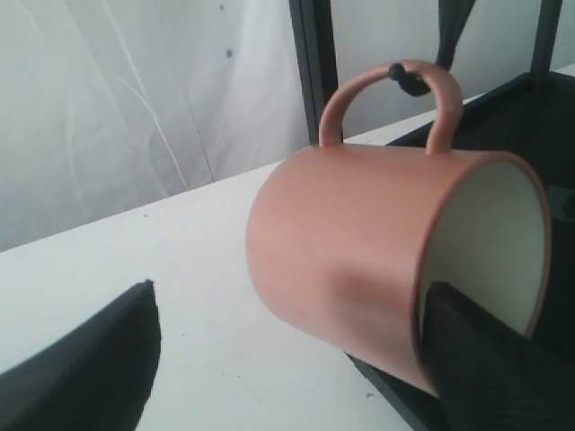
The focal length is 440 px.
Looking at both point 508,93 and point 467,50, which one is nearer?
point 508,93

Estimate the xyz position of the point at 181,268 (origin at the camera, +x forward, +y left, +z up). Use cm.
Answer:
(51.1, 12.0, -8.5)

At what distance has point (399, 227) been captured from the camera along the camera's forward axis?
0.436ft

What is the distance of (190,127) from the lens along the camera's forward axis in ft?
2.297

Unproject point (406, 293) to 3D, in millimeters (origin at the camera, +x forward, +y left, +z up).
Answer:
(124, -34, -27)

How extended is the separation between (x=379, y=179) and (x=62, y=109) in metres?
0.603

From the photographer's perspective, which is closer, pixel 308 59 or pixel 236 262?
pixel 308 59

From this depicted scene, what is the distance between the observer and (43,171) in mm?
668

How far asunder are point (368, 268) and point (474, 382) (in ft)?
0.171

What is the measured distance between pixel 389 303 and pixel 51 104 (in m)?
0.630

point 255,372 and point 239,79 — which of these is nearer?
point 255,372

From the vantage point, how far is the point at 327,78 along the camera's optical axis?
0.235m

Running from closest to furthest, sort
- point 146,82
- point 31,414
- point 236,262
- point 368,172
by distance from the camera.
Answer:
point 31,414, point 368,172, point 236,262, point 146,82

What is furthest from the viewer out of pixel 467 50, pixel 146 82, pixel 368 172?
pixel 467 50

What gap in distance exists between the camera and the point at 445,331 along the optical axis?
99 millimetres

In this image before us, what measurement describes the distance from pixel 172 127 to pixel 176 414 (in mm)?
444

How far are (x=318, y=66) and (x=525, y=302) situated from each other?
14.3 cm

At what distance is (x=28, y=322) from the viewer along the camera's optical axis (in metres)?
0.479

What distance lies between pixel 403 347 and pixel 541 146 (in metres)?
0.229

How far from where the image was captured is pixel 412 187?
140mm

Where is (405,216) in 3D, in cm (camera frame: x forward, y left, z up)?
(13.3, -3.6, -0.6)

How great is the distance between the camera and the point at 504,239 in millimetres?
180

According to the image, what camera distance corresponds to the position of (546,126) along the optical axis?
313 mm
